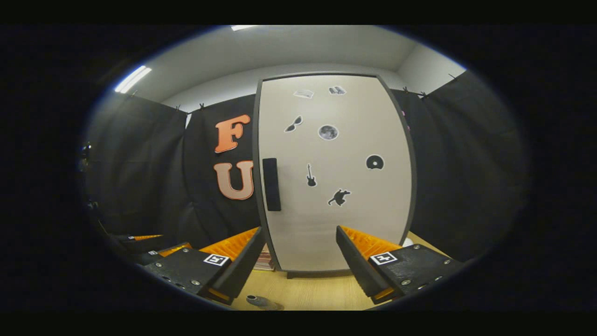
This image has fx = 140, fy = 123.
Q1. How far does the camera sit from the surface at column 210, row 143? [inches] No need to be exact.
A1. Its depth is about 32 in.

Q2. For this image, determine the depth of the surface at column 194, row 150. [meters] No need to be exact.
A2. It's roughly 0.76 m from the lens.

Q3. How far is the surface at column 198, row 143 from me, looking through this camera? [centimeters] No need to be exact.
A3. That's 77 cm.

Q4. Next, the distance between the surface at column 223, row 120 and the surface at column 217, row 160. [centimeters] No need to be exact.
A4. 33 cm

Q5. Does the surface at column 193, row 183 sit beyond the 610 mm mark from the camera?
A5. Yes

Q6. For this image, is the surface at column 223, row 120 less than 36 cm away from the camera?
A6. No

